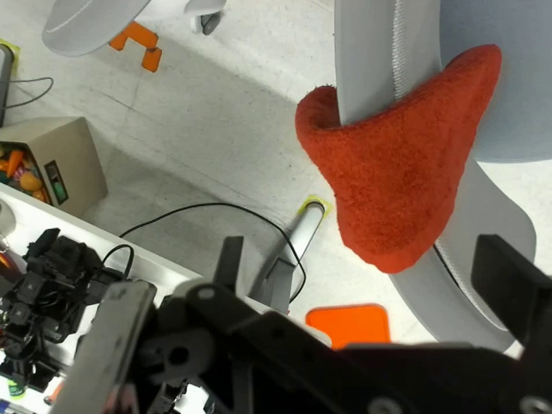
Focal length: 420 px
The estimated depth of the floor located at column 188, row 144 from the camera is 1337 mm.
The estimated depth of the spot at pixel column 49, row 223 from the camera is 763 mm.
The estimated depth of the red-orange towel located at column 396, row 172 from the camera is 283 mm.
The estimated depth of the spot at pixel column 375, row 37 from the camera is 262 mm.
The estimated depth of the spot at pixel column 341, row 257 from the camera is 1454 mm.
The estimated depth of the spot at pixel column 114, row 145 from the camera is 1372 mm.
